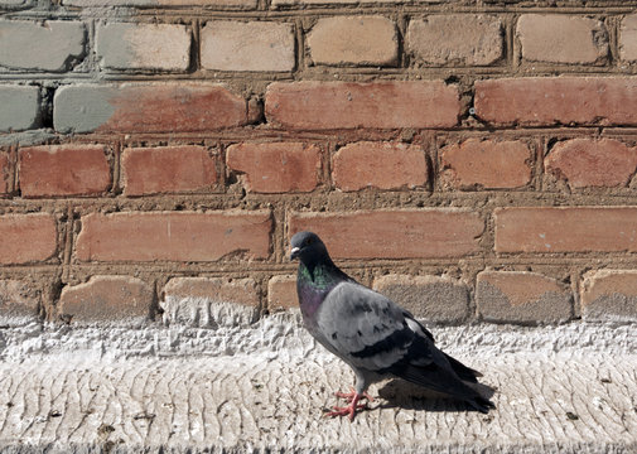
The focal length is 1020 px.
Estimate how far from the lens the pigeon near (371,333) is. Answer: 117.2cm
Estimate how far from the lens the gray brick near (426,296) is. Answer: 128.5cm
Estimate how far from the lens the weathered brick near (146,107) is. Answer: 128.1cm
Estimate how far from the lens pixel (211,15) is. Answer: 128.5cm
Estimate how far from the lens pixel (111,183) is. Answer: 127.9cm
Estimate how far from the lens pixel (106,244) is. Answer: 127.6cm
